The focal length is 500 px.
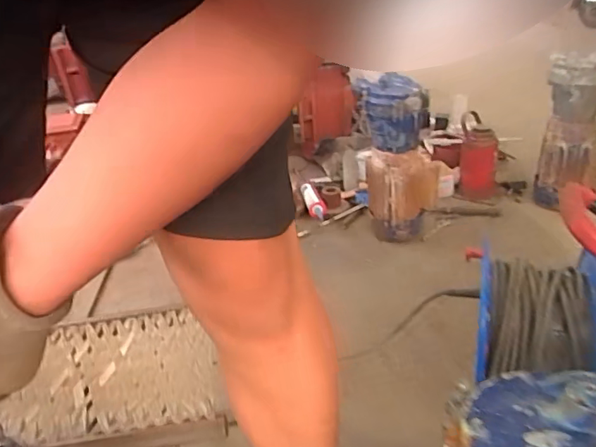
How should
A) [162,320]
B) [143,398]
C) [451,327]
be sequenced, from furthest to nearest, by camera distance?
[451,327] > [162,320] > [143,398]

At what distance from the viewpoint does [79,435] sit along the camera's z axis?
0.634 meters

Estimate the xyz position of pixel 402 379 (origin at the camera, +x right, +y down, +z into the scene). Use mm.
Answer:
(220, 329, 1037)

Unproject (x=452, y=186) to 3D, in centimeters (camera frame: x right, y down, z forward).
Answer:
(55.0, -13.2, 175.2)

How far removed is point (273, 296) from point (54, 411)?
41.3 centimetres

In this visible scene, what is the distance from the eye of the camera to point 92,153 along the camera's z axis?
36.0 cm

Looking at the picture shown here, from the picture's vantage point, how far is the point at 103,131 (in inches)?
14.16

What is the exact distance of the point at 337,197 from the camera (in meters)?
1.702

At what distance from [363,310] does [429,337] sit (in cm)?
33.4

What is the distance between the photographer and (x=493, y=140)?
1588 mm

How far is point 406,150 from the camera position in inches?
56.04

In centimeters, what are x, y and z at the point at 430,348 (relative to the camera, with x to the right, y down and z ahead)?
(29.8, 28.0, 110.3)

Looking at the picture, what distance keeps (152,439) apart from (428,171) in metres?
1.115

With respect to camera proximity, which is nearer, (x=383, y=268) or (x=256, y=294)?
(x=256, y=294)

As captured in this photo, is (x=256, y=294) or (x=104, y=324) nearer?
(x=256, y=294)

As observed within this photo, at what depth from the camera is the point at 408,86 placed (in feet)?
4.405

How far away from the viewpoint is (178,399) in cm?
66.8

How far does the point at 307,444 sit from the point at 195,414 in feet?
0.614

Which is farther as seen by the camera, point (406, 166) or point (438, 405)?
point (406, 166)

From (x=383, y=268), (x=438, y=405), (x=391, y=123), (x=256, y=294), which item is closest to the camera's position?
(x=256, y=294)

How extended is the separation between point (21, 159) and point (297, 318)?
1.140 feet

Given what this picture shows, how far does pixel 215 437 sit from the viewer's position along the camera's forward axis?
2.059 ft

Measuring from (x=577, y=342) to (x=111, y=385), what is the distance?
682 millimetres
